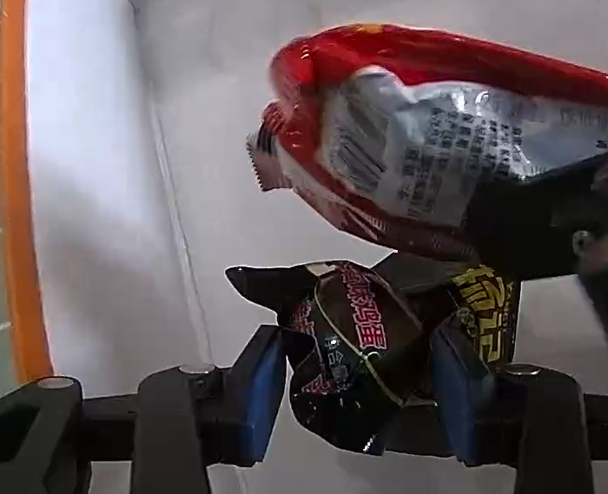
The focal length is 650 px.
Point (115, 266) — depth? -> Close to 7.9in.
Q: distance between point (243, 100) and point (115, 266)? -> The distance is about 4.3in.
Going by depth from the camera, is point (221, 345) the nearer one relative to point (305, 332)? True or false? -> False.
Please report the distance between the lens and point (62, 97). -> 7.9in.
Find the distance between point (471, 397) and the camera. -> About 4.0in.
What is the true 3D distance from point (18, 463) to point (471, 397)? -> Close to 2.7in.
